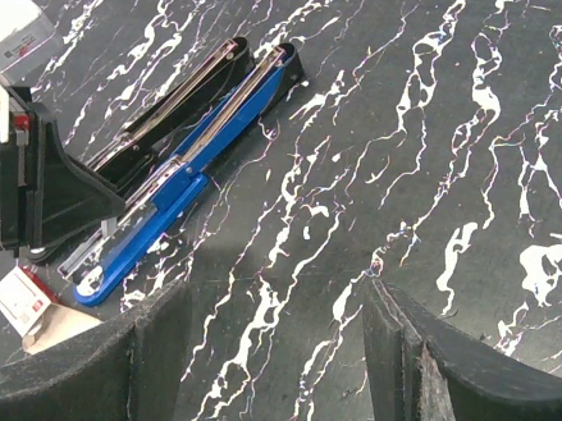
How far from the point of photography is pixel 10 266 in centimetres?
50.0

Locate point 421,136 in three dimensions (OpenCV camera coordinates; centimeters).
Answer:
(10.8, -5.7, 38.5)

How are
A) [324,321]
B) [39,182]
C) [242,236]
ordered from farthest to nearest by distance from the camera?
[242,236]
[324,321]
[39,182]

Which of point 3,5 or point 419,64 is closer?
point 3,5

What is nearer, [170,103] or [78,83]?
[170,103]

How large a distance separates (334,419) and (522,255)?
0.160m

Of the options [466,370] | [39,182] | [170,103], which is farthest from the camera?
[170,103]

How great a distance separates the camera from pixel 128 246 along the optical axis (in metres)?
0.431

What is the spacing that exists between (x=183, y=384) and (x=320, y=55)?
307mm

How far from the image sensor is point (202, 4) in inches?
22.66

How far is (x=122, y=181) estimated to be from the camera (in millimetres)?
482

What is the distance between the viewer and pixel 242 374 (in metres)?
0.353

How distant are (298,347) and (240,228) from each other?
0.374 feet

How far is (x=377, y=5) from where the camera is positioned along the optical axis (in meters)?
0.469

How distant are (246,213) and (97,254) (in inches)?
5.59

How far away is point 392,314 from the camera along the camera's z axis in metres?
0.110

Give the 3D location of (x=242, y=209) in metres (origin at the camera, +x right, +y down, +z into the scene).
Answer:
(-0.031, -0.001, 0.420)

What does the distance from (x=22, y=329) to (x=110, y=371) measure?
0.406 metres

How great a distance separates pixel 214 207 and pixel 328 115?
125 mm

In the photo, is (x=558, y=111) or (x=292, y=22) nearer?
(x=558, y=111)

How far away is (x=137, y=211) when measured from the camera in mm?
440

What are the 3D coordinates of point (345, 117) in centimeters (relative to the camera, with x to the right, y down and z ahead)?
(5.4, -7.8, 42.3)

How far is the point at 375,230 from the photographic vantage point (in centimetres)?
36.4
